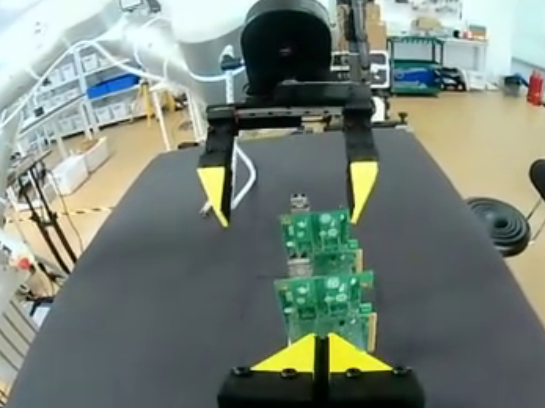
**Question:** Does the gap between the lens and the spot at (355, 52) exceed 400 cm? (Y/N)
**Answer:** N

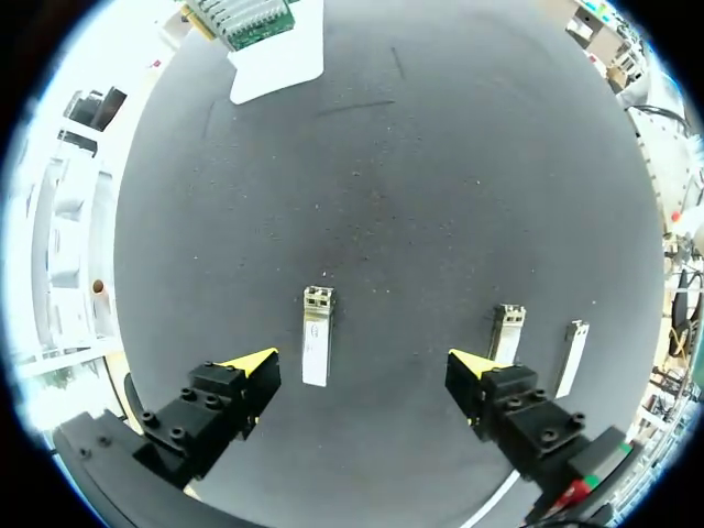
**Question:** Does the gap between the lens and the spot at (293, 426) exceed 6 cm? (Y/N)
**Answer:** Y

